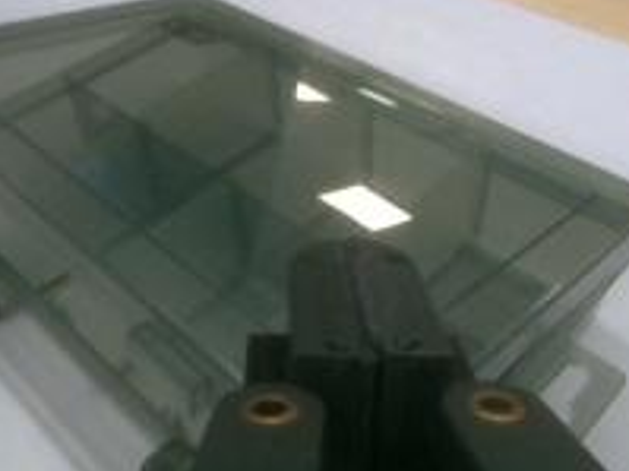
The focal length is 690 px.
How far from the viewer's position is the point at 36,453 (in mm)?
193

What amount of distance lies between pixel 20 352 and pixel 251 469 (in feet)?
0.596

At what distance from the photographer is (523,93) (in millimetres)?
310

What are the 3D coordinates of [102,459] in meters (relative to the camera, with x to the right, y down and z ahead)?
(-0.060, 0.064, 0.192)

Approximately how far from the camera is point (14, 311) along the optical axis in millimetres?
229

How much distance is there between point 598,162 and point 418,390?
228 millimetres

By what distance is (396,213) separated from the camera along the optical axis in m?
0.239

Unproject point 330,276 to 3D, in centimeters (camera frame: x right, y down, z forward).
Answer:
(0.2, 0.6, 9.6)

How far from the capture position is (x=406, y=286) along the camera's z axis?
0.093m

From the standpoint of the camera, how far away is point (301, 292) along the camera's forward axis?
0.297 ft

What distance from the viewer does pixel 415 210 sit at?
0.787ft

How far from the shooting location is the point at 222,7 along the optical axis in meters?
0.318

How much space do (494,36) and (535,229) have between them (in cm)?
14.7

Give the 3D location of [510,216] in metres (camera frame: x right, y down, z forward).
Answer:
(0.066, -0.006, 0.235)

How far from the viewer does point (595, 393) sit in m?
0.203

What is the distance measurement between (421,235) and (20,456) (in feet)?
0.464

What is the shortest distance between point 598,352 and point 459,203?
0.065m
